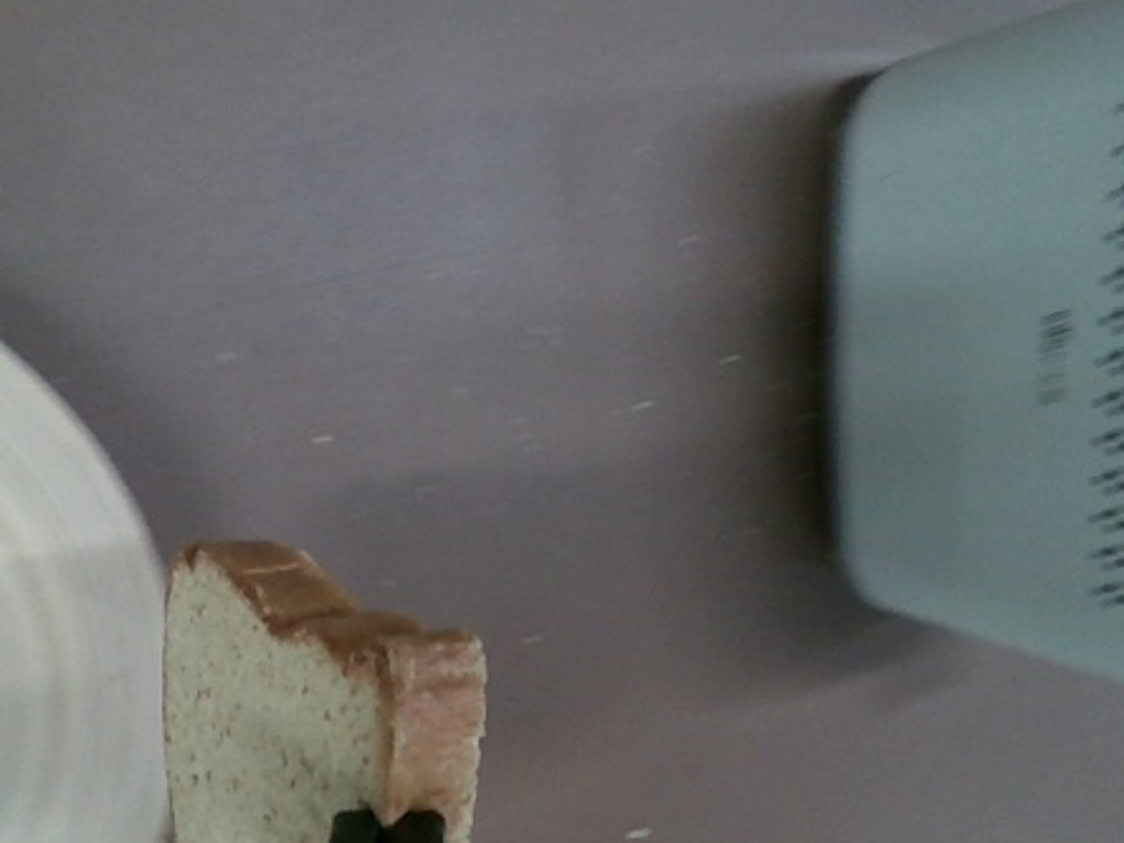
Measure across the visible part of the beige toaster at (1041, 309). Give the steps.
Actual size ~ 23.3 cm
Edge pixels: (1041, 16), (1041, 656)
Size in the image = 656 - 16 = 640 px
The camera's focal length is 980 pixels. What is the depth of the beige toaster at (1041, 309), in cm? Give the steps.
Distance from the camera = focal length * actual size / size in the image = 980 * 23.3 / 640 = 35.7 cm
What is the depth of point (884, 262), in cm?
39.8
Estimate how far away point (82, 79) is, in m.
0.31
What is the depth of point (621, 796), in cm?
44.0
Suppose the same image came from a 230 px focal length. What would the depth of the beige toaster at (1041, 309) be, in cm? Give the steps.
Distance from the camera = focal length * actual size / size in the image = 230 * 23.3 / 640 = 8.4 cm
